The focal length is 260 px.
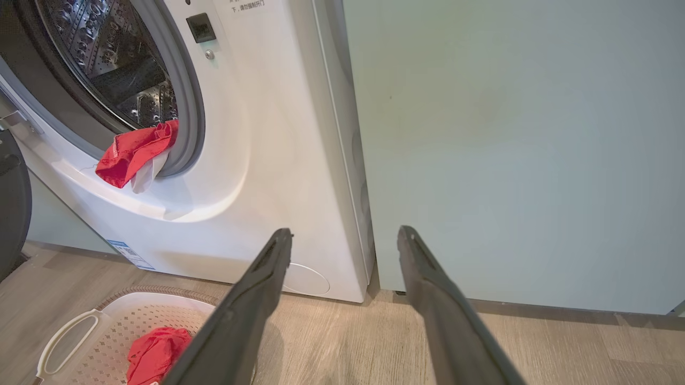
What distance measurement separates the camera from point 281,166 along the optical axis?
0.975 ft

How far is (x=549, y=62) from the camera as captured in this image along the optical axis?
0.593ft

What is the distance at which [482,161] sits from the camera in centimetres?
24.4

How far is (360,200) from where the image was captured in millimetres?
335

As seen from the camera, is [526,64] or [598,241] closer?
[526,64]

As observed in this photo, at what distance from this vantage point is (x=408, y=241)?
87mm

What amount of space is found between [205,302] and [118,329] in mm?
204

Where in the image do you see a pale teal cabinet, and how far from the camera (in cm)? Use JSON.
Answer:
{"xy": [508, 133], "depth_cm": 22.1}

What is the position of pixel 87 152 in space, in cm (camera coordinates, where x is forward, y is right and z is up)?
(39.8, -40.4, 6.8)

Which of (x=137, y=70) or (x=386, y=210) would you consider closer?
(x=386, y=210)

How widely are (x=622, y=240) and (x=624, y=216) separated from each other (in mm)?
40

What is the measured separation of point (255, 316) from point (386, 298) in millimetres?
493

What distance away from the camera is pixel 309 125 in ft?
0.83

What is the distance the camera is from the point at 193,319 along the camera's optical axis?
45.9 centimetres

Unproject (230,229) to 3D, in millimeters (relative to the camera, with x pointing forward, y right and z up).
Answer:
(417, -178, -55)

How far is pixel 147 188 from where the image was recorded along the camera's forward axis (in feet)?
1.27

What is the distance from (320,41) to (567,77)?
0.19 meters

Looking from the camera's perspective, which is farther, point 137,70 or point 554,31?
point 137,70
